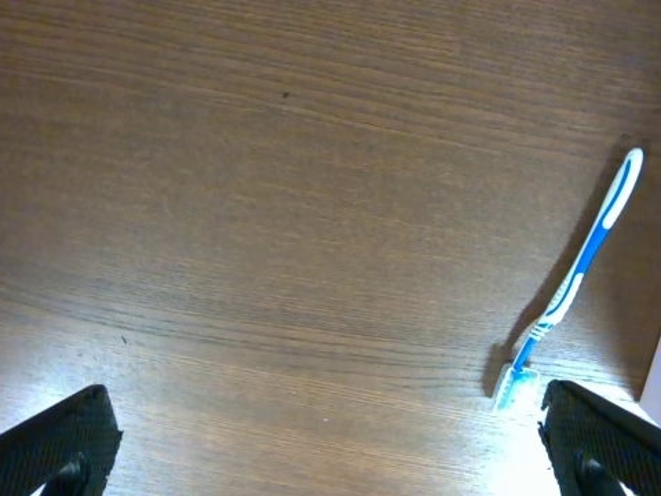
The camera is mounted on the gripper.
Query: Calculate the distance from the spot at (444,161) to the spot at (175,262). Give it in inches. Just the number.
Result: 7.4
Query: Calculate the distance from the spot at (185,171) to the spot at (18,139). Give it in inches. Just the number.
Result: 4.4
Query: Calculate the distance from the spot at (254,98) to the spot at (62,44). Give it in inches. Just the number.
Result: 4.8
